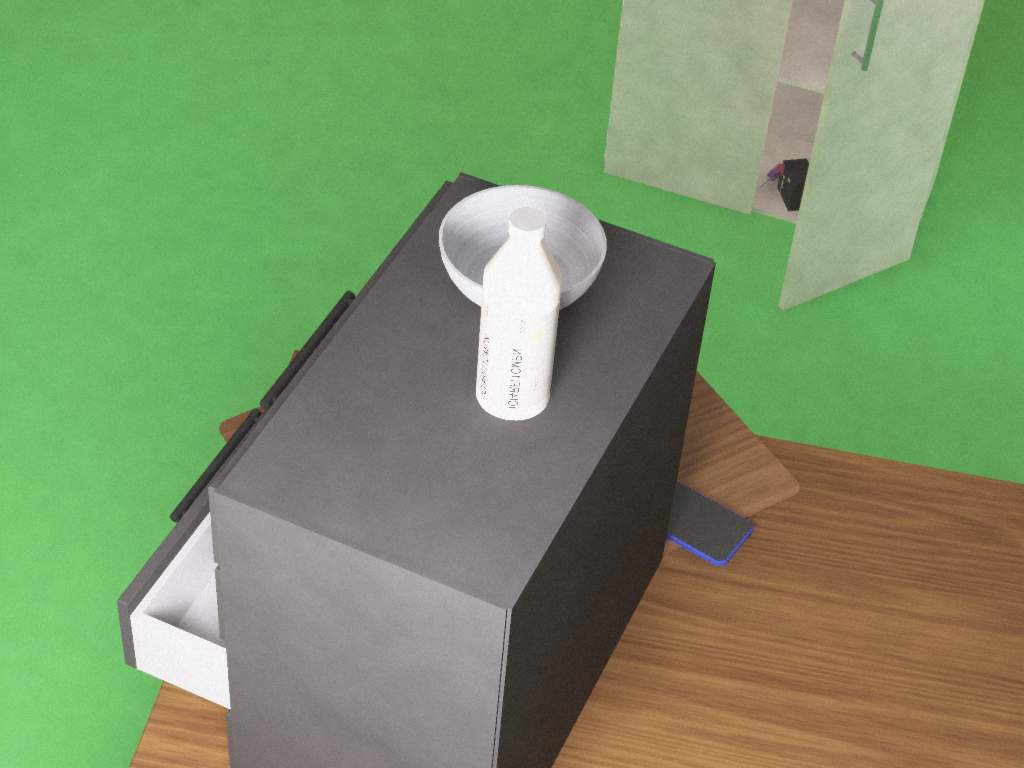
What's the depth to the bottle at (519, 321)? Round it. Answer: Approx. 1.6m
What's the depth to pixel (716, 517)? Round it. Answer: Approx. 2.2m
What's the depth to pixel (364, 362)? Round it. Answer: Approx. 1.8m
